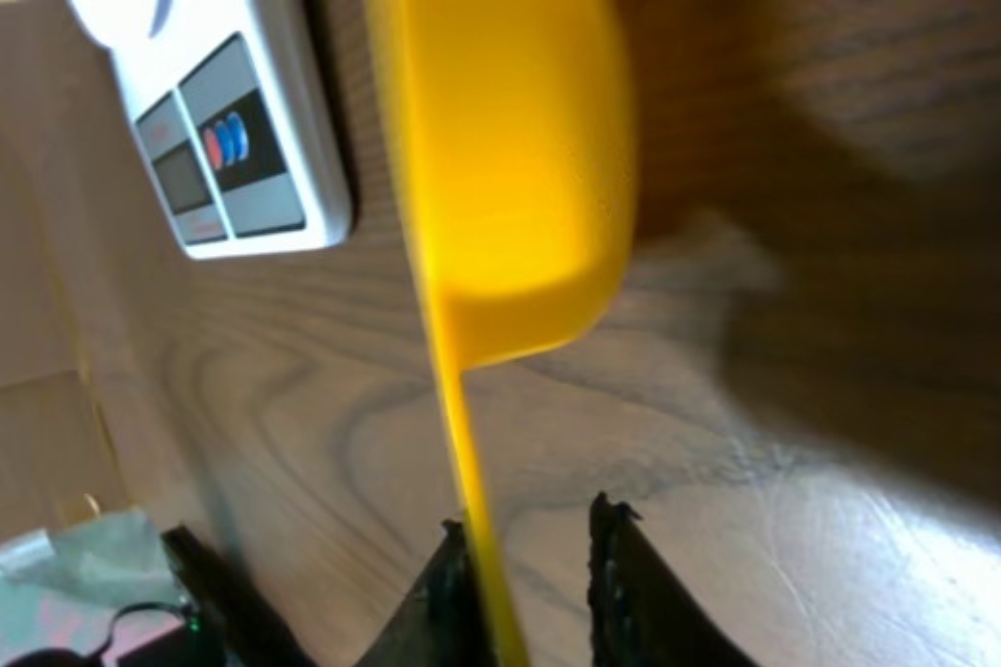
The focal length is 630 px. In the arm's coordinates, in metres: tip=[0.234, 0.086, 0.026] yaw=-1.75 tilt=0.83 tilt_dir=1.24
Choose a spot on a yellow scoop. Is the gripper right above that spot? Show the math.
Yellow scoop: at (506, 95)
Going straight down, the gripper lands at: (680, 475)
Offset right in the image ≈ -0.018 m
Offset up in the image ≈ 0.069 m
Image right, in the arm's axes = (cos(yaw), sin(yaw)) = (cos(-1.75), sin(-1.75)) = (-0.178, -0.984)
Image up, in the arm's axes = (-sin(yaw), cos(yaw)) = (0.984, -0.178)
Move = offset right · image right + offset up · image up = -0.018 · (-0.178, -0.984) + 0.069 · (0.984, -0.178) = (0.071, 0.005) m
Target = tip + move = (0.234, 0.086) + (0.071, 0.005) = (0.305, 0.091) m
Length of the move = √(0.071² + 0.005²) = 0.071 m
Lined up (within 0.02 m)? 0.071 ≥ 0.02, so no
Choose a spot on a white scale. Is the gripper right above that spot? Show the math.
White scale: at (213, 56)
Going straight down, the gripper lands at: (680, 475)
Offset right in the image ≈ -0.154 m
Offset up in the image ≈ 0.086 m
Image right, in the arm's axes = (cos(yaw), sin(yaw)) = (cos(-1.75), sin(-1.75)) = (-0.178, -0.984)
Image up, in the arm's axes = (-sin(yaw), cos(yaw)) = (0.984, -0.178)
Move = offset right · image right + offset up · image up = -0.154 · (-0.178, -0.984) + 0.086 · (0.984, -0.178) = (0.112, 0.136) m
Target = tip + move = (0.234, 0.086) + (0.112, 0.136) = (0.346, 0.222) m
Length of the move = √(0.112² + 0.136²) = 0.176 m
Lined up (within 0.02 m)? 0.176 ≥ 0.02, so no
